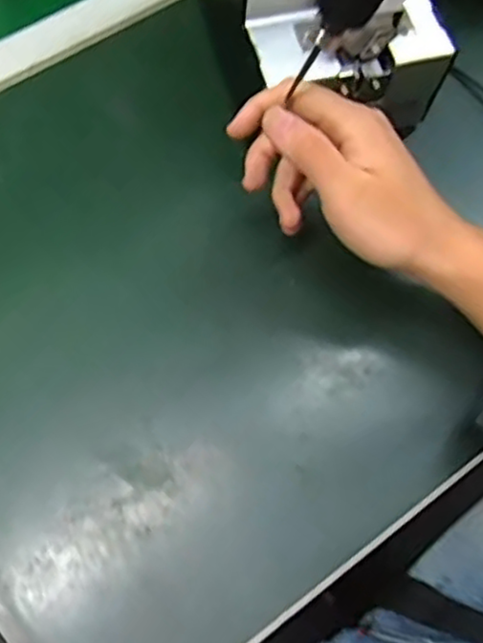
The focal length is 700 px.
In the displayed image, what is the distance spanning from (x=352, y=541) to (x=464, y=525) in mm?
214

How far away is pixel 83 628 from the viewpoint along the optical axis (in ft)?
1.222

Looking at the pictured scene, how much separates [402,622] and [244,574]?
21.7 cm

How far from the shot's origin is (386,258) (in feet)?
1.281

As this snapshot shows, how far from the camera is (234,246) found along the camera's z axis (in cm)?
47.5

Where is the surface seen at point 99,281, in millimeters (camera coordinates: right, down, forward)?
(-99, -28, 479)

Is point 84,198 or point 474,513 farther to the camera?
point 474,513

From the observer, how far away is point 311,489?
411 millimetres

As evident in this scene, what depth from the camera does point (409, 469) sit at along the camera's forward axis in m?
0.418

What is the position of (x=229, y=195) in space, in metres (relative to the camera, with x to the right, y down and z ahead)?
(-0.009, -0.088, 0.479)

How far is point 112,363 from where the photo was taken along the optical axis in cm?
46.8

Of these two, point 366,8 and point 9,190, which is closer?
point 366,8

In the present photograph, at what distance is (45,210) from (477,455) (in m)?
0.315

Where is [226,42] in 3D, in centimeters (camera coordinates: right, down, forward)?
(-1.1, -21.3, 51.4)

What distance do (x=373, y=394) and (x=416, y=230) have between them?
4.13 inches

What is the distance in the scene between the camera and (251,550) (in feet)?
1.284

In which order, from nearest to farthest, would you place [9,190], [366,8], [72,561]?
1. [366,8]
2. [72,561]
3. [9,190]

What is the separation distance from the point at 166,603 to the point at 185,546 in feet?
0.096

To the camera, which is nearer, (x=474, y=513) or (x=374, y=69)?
(x=374, y=69)

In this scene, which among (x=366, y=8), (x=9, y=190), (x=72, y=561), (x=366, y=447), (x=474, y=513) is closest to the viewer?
(x=366, y=8)

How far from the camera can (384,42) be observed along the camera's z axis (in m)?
0.437

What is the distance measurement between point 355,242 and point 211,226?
0.127 m

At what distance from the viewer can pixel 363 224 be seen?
38.1 centimetres
